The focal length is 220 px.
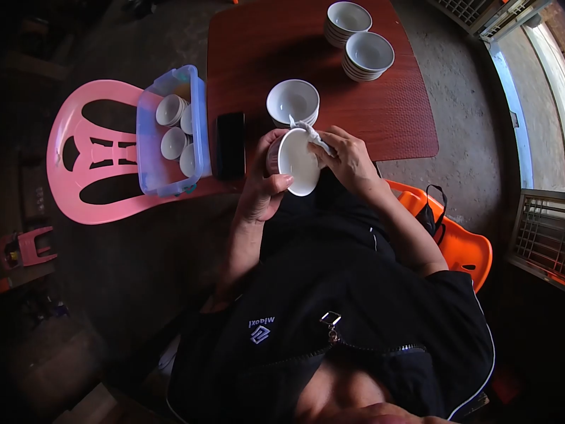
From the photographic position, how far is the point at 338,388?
0.429 feet

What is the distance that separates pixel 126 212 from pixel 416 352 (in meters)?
0.664

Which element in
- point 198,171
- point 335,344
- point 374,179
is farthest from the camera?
point 198,171

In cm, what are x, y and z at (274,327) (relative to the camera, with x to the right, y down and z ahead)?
(-1.0, 12.6, 21.2)

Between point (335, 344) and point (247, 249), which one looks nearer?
point (335, 344)

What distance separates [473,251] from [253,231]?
0.713 metres

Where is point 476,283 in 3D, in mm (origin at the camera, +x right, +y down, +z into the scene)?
(617, 237, 457)

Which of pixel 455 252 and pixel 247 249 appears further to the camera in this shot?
pixel 455 252

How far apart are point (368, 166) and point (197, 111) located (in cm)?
40.1

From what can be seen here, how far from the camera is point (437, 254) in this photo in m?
0.320

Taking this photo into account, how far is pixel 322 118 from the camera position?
476 millimetres

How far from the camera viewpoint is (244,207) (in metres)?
0.312

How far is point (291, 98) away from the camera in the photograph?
0.392 meters

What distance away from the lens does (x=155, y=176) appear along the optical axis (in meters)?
0.552

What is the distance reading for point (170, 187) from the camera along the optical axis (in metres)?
0.482

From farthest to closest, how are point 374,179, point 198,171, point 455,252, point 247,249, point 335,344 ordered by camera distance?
1. point 455,252
2. point 198,171
3. point 247,249
4. point 374,179
5. point 335,344

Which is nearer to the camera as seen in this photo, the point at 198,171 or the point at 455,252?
the point at 198,171

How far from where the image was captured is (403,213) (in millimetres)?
312

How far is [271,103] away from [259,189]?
0.210 m

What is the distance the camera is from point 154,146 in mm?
549

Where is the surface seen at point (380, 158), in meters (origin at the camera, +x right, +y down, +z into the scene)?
(0.229, -0.126, 0.460)

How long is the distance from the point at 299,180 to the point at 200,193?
37.0cm

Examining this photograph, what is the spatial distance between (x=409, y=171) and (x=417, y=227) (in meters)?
0.758
